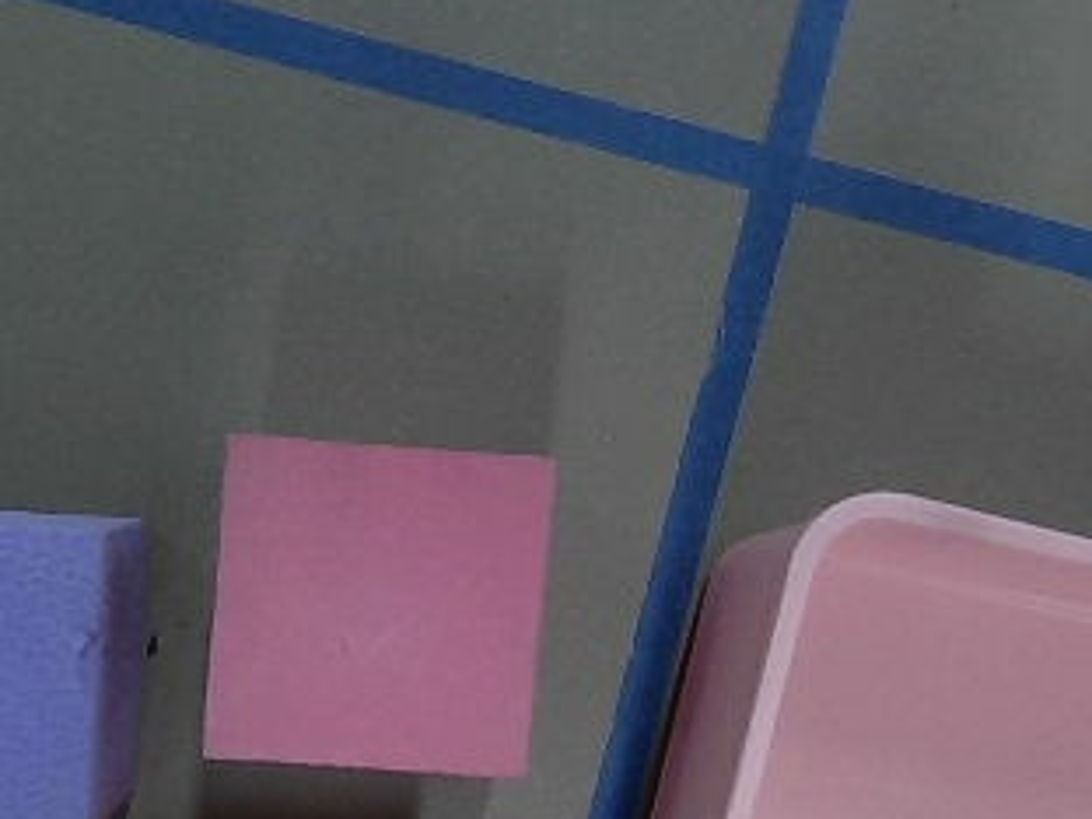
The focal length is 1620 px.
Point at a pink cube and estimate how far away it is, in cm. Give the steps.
Location: (379, 607)
Edge pixels: (218, 595), (539, 619)
Span in pixels = sqrt((539 - 218)**2 + (619 - 595)**2) = 322 px
Actual span ~ 5.9 cm
Depth = focal length * actual span / span in pixels = 1620 * 5.9 / 322 = 29.7 cm
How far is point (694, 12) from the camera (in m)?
0.349
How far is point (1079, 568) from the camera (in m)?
0.274
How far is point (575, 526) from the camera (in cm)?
35.6
